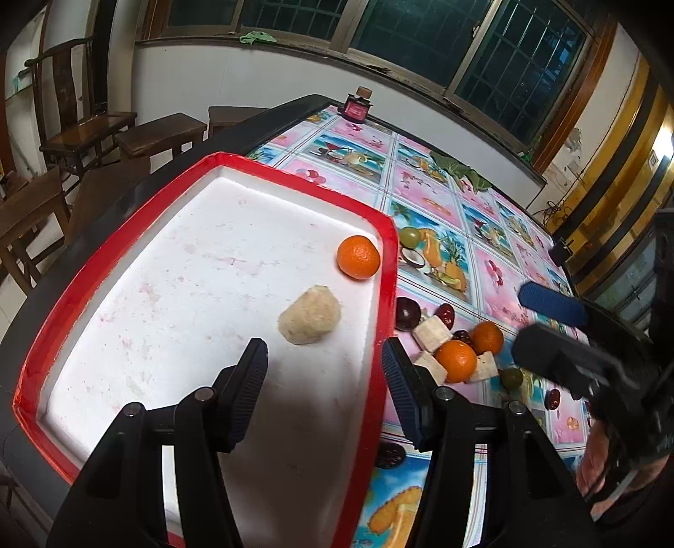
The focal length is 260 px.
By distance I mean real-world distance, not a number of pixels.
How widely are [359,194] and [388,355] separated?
0.260 meters

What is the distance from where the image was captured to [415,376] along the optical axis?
8.4 centimetres

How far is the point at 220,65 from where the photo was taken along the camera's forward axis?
1.026m

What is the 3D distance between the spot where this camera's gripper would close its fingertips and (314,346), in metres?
0.045

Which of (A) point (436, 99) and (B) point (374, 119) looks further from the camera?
(A) point (436, 99)

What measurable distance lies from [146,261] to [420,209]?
34.4 centimetres

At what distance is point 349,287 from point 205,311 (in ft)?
0.381

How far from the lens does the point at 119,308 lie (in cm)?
13.9

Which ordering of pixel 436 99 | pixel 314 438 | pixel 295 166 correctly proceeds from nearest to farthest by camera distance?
pixel 314 438, pixel 295 166, pixel 436 99

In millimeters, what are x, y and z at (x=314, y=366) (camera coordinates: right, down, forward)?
(-6, 60, 164)

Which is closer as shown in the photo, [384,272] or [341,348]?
[341,348]

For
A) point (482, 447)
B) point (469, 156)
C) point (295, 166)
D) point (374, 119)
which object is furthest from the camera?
point (469, 156)

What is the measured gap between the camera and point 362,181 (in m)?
0.346

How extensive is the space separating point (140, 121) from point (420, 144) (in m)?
1.927

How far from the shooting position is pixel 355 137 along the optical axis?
464mm

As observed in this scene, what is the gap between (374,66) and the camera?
95.3 cm

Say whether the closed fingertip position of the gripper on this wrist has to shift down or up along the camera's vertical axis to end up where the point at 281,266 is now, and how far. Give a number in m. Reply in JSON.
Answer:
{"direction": "up", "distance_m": 0.043}

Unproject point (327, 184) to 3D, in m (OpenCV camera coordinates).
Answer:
(0.004, -0.116, 0.315)

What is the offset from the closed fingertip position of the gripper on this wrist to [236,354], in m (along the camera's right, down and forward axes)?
(-0.055, 0.015, 0.022)

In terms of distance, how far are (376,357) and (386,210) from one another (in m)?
0.212

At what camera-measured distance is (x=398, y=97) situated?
1.039 metres

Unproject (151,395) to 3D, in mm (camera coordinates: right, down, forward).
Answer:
(-102, 70, 117)

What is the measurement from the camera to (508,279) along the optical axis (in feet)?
1.082

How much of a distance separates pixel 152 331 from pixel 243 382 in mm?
101

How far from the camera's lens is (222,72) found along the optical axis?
105.9cm

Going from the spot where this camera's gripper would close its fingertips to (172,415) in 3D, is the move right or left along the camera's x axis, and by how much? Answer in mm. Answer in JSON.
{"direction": "left", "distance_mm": 50}

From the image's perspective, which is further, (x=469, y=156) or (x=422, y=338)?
(x=469, y=156)
